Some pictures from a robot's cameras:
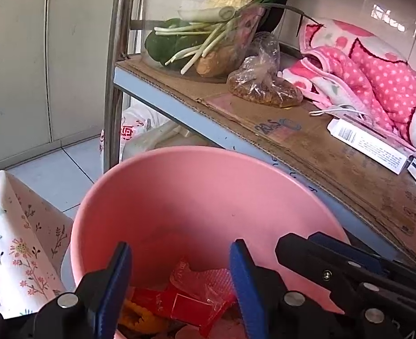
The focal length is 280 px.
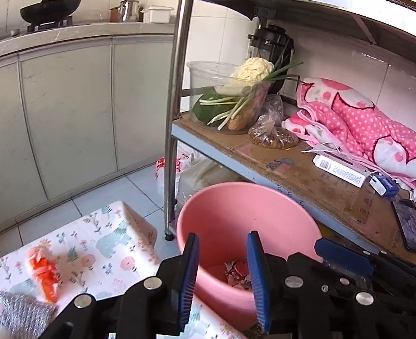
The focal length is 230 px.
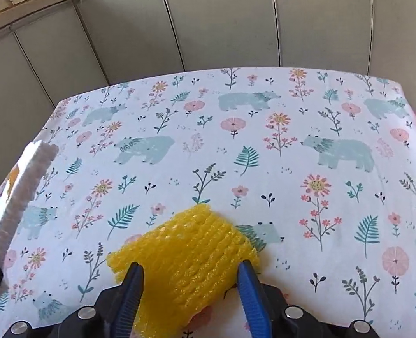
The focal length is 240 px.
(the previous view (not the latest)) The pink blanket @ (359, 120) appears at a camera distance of 52.4 cm.
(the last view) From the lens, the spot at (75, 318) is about 6.0 cm away.
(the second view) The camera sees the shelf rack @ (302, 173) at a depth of 45.9 cm.
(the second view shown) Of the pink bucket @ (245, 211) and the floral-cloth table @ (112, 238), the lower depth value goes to the floral-cloth table.
